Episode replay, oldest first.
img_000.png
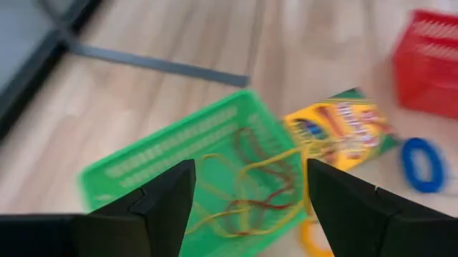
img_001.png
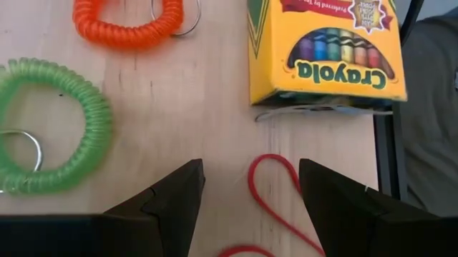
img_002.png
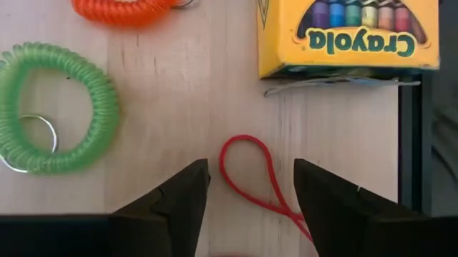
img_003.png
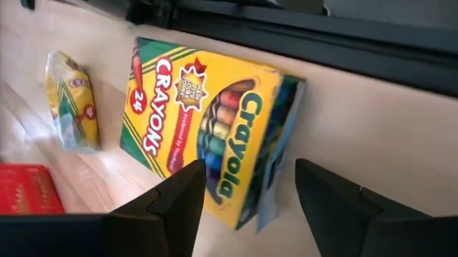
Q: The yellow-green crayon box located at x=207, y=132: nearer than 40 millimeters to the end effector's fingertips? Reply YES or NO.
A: YES.
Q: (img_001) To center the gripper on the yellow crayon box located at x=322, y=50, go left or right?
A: Right.
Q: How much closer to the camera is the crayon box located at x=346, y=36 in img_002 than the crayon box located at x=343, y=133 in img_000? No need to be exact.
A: 133 millimeters.
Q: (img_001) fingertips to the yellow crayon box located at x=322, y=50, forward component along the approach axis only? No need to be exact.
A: Around 14 millimeters.
